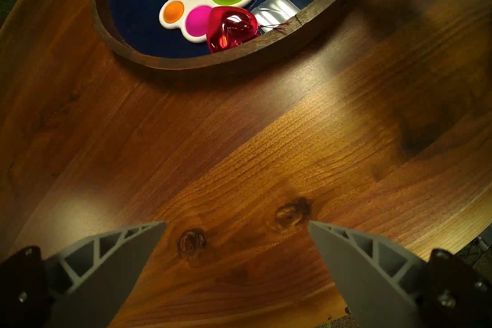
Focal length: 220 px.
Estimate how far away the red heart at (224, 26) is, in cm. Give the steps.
Actual size: about 5.8 cm
Edges: (206, 32), (255, 17)
Apparent size = sqrt((255 - 206)^2 + (32 - 17)^2) = 51 px
Distance = focal length * actual size / apparent size = 220 * 5.8 / 51 = 25.0 cm
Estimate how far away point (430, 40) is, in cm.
20.4
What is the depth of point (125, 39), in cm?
30.5
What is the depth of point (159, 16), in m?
0.280
